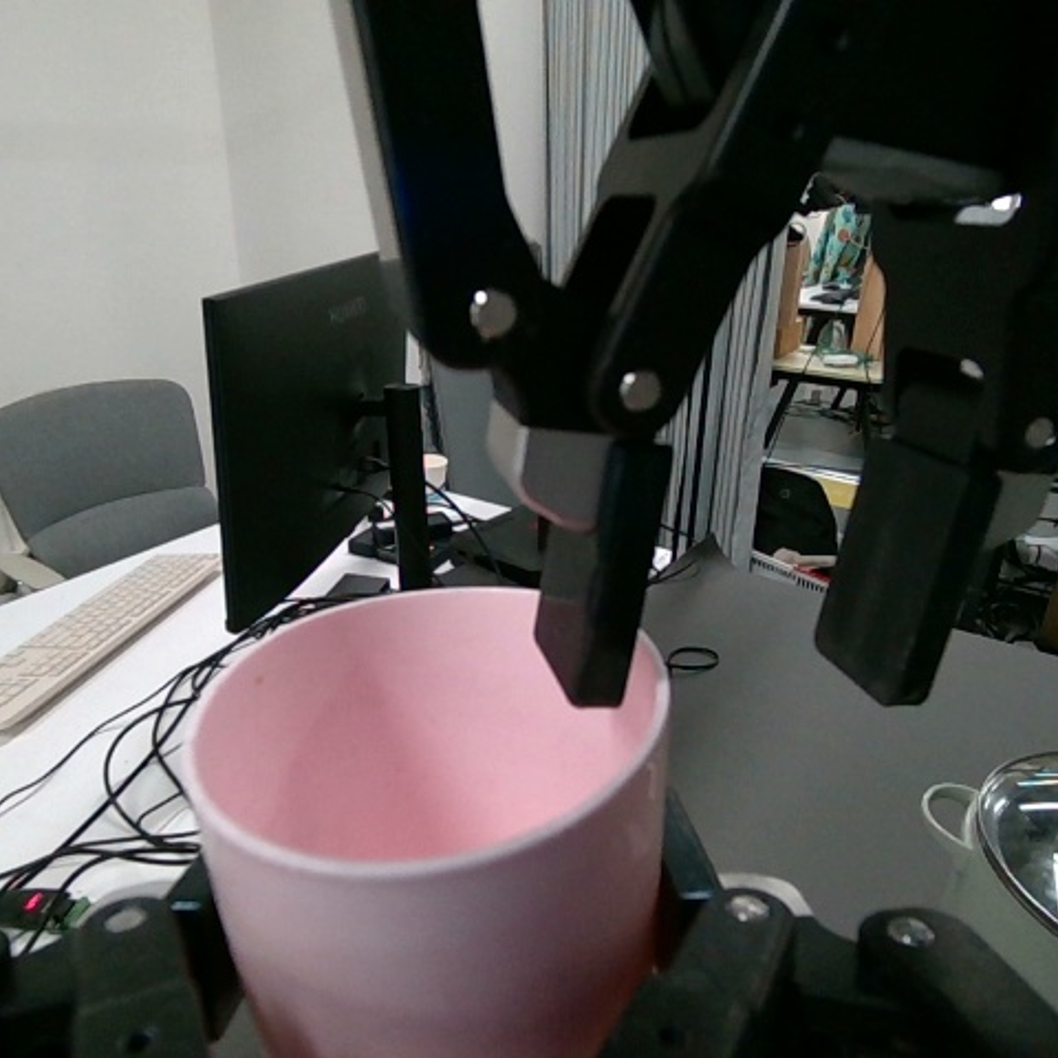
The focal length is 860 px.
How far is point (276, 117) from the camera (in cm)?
234.4
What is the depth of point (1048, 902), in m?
0.53
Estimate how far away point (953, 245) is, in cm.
13.5
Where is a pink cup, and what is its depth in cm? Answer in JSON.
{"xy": [435, 836], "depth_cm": 15.6}
